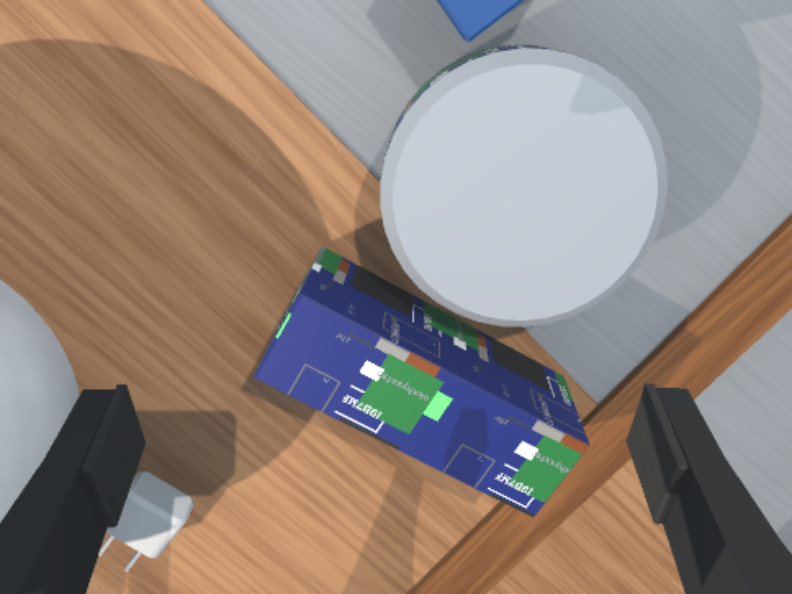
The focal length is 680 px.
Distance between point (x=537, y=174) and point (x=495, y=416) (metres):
0.08
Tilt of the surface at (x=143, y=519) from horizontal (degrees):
0
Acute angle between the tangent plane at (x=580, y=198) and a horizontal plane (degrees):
0
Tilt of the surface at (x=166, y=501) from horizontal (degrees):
89
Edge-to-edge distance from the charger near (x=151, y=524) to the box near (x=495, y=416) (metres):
0.09
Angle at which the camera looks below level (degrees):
67
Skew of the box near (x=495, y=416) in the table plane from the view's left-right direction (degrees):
29
